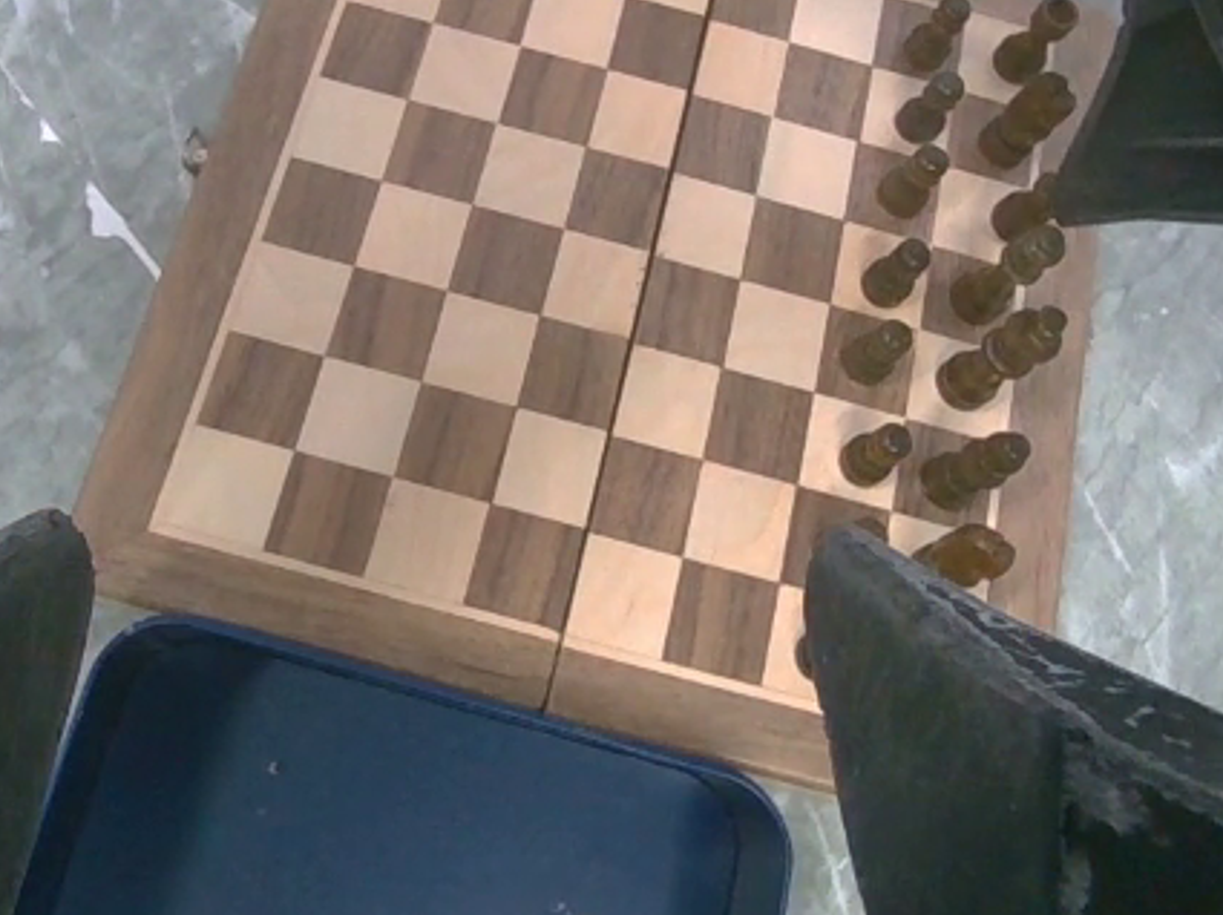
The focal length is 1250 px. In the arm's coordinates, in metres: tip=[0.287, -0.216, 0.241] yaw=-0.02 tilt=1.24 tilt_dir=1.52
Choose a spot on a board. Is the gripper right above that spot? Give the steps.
Board: pixel (476, 415)
Spot straight below the gripper: (403, 726)
Gap right in the image ~ 0.018 m
Gap up in the image ~ 0.088 m
Image right, in the arm's axes = (cos(yaw), sin(yaw)) = (cos(-0.02), sin(-0.02)) = (1.000, -0.020)
Image up, in the arm's axes = (-sin(yaw), cos(yaw)) = (0.020, 1.000)
Move = gap right * image right + gap up * image up = 0.018 * (1.000, -0.020) + 0.088 * (0.020, 1.000) = (0.020, 0.088) m
New position = tip + move = (0.287, -0.216) + (0.020, 0.088) = (0.307, -0.128) m
Length of the move = sqrt(0.020**2 + 0.088**2) = 0.090 m
Lined up (within 0.02 m)? 0.090 >= 0.02, so no
